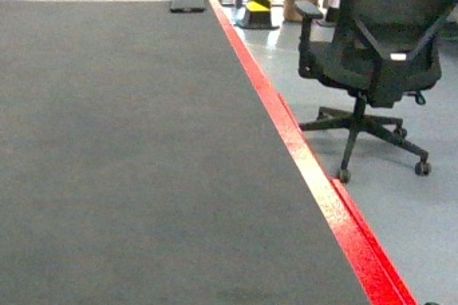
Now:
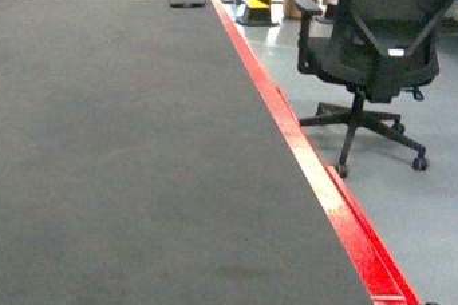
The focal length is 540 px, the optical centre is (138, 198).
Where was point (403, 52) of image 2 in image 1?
[405, 56]
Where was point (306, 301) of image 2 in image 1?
out of view
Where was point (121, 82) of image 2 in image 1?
[119, 90]
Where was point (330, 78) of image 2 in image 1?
[331, 82]
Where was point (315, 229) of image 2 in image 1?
[320, 247]
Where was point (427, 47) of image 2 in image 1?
[430, 51]
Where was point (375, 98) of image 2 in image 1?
[377, 102]
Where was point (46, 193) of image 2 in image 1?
[40, 208]
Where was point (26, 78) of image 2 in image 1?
[22, 86]
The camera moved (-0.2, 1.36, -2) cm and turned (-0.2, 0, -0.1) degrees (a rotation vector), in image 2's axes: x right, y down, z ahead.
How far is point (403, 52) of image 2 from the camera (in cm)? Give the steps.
In image 1: (405, 56)
Lens distortion: small
Corrected for the turn = (405, 56) rotated by (0.2, 0, 0.1) degrees = (405, 54)
Disparity in x = 405 - 403 = 2 px, too small to triangulate
Depth ~ 201.5 cm
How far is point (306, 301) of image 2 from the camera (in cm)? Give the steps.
In image 1: out of view, so can't triangulate
Depth ~ 42.4 cm
